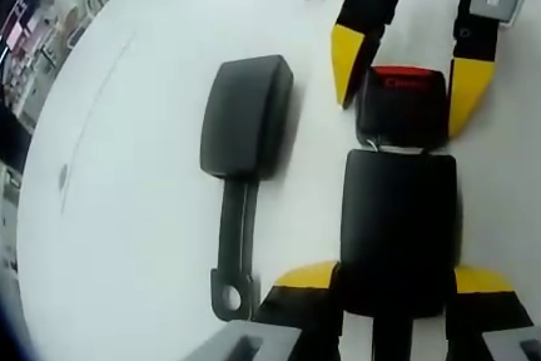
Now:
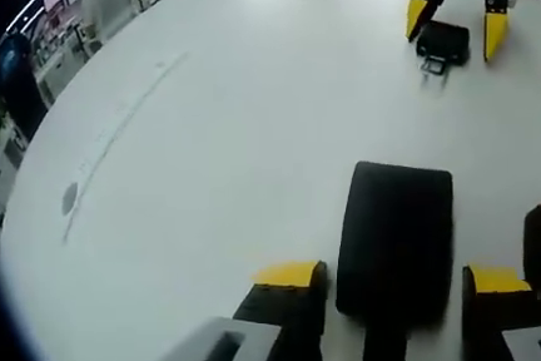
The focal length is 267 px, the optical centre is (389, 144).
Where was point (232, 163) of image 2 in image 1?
[166, 88]
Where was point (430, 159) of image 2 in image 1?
[305, 46]
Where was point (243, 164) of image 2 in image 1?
[173, 86]
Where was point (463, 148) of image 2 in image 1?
hidden
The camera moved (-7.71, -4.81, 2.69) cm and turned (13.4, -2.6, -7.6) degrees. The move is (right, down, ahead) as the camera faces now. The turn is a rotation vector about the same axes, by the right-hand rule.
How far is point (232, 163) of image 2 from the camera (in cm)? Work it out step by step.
Same point in image 1: (166, 88)
Lens distortion: too large to triangulate
Depth by eye ≈ 17.2 cm
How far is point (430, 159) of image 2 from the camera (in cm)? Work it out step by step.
Same point in image 1: (305, 46)
Lens distortion: too large to triangulate
Depth by eye ≈ 18.3 cm
